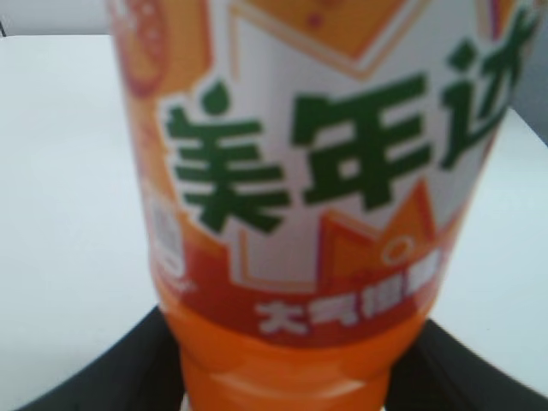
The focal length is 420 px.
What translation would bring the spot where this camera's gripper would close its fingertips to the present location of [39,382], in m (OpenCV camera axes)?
(-0.104, 0.047, 0.063)

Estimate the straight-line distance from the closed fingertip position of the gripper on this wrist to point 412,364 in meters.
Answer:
0.04

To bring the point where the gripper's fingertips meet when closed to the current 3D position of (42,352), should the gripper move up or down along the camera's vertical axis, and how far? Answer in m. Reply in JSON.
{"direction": "down", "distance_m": 0.038}

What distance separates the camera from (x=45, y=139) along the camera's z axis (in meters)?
0.35

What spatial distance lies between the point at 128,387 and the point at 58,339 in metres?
0.15

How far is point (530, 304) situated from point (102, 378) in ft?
0.70

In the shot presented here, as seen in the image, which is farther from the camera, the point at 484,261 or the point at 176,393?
the point at 484,261

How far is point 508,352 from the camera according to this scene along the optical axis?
193mm

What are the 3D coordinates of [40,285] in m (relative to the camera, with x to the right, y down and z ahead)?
(-0.125, 0.050, 0.227)

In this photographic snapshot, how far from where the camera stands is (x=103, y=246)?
0.25 m

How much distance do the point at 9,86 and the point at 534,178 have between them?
1.579 ft

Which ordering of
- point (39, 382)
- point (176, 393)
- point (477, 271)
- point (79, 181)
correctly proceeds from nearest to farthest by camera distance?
point (176, 393) < point (39, 382) < point (477, 271) < point (79, 181)

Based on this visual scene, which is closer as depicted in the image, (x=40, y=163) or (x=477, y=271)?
(x=477, y=271)

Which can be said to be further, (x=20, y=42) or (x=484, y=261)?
(x=20, y=42)

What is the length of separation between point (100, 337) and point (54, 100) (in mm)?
289

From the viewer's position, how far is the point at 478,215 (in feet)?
0.87

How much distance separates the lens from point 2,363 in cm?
19.0

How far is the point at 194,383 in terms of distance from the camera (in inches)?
3.76

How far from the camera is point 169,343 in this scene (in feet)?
0.30

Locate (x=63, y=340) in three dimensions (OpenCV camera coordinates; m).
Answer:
(-0.099, 0.070, 0.200)

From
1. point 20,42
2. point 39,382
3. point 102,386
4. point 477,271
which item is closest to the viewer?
point 102,386

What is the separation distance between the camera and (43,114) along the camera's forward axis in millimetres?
386

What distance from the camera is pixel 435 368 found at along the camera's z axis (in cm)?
7.8

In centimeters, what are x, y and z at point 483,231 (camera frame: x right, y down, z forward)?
(12.5, 2.4, 25.4)

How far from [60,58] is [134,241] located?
34.5cm

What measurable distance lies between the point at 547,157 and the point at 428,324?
0.28 metres

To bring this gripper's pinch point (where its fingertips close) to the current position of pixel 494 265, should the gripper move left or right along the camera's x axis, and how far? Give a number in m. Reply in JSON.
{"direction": "right", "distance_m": 0.118}
